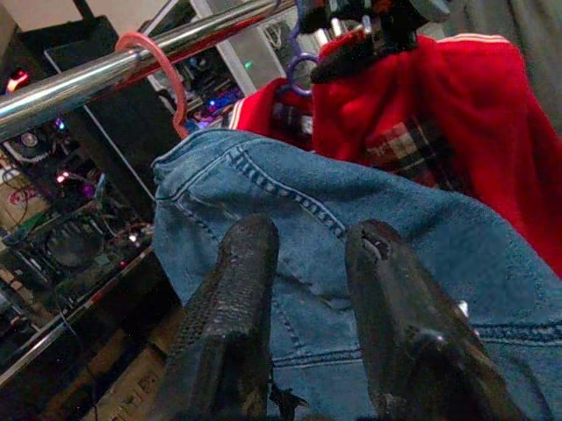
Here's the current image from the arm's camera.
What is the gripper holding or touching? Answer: The gripper doesn't clearly hold anything; its open fingers are in front of blue denim, and it's hard to tell if they touch it.
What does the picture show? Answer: A black two-fingered gripper faces clothes hanging on a metal rail, with computer hardware in the background.
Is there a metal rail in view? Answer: Yes, there is a shiny metal rail.
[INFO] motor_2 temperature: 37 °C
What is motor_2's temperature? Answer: Motor_2's temperature is 37 °C.
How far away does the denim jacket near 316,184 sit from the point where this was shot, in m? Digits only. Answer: 0.224
